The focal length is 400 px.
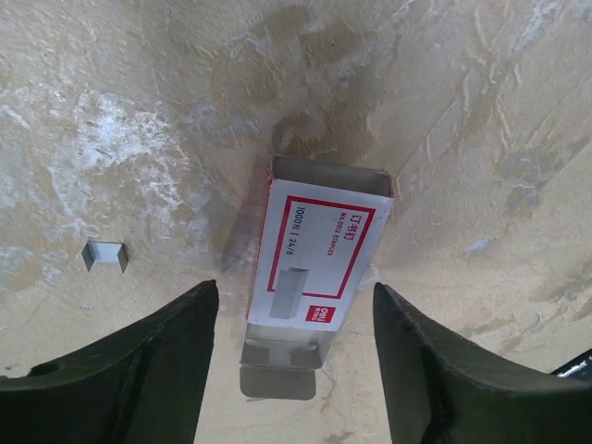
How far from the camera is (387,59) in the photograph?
105 millimetres

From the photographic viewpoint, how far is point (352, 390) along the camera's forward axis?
8.75 inches

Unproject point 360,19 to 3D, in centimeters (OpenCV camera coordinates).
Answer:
(1.6, -5.0, 9.8)

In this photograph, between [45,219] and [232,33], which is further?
[45,219]

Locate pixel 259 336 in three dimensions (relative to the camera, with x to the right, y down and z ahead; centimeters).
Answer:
(-1.5, 4.8, 16.9)

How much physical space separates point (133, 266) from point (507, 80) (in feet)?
0.467

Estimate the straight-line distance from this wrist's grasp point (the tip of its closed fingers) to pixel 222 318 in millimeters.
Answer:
46

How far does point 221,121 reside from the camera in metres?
0.116

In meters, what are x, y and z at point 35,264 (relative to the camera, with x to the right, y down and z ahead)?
(-0.099, 0.016, 0.155)

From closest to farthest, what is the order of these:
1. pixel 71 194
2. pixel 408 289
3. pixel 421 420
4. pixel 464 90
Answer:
pixel 421 420 < pixel 464 90 < pixel 71 194 < pixel 408 289

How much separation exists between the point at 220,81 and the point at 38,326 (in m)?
0.144

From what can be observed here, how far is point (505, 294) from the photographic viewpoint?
6.63 inches

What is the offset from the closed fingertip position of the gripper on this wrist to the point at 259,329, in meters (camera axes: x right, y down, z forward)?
(-0.015, 0.019, 0.017)

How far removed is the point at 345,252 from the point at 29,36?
0.104 metres

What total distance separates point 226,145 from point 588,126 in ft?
0.364

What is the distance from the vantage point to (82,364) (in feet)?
0.249

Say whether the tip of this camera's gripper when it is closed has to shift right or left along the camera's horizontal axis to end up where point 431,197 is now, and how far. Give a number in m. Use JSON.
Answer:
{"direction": "right", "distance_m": 0.047}

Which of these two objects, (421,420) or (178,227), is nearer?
(421,420)

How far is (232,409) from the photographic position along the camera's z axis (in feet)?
0.769

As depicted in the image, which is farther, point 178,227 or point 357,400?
point 357,400

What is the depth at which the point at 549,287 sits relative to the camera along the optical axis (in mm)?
166

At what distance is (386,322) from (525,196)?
67 mm

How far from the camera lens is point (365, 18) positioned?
9.8cm

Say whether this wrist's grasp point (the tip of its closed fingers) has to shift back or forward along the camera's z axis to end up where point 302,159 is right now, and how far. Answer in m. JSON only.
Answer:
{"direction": "back", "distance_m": 0.027}

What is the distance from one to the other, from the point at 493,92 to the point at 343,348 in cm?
13.4

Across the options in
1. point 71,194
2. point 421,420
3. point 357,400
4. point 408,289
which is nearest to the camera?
point 421,420

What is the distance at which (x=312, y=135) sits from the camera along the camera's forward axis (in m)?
0.119
